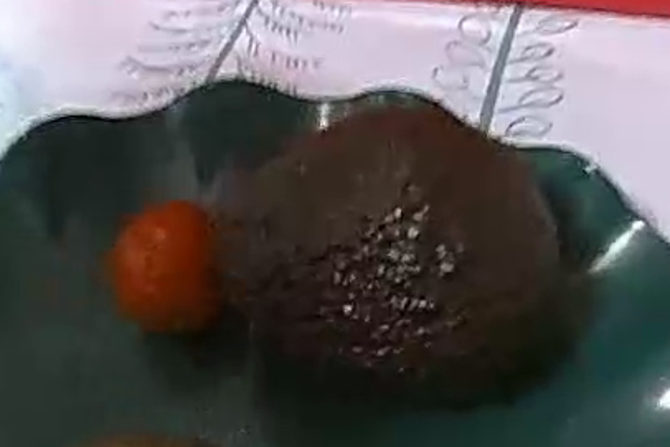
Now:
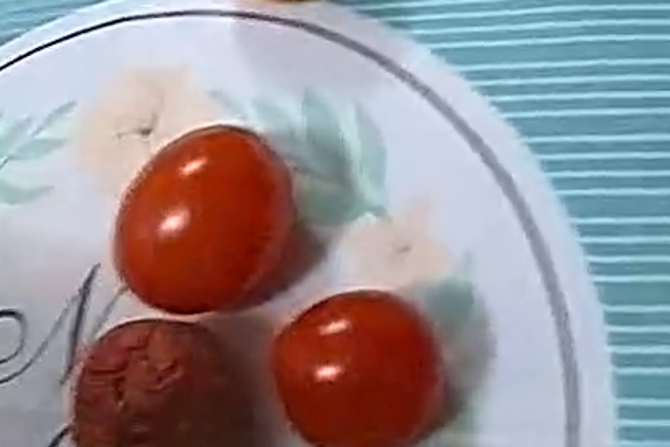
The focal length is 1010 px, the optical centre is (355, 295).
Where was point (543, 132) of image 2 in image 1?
out of view
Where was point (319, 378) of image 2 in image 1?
out of view
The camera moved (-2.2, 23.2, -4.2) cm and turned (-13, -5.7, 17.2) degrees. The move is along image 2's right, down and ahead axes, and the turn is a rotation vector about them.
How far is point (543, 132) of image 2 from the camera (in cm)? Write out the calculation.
Match in image 1: out of view, so can't triangulate
Depth by eye ≈ 18.5 cm
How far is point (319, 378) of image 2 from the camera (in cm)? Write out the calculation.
Match in image 1: out of view, so can't triangulate
Depth by eye ≈ 15.7 cm
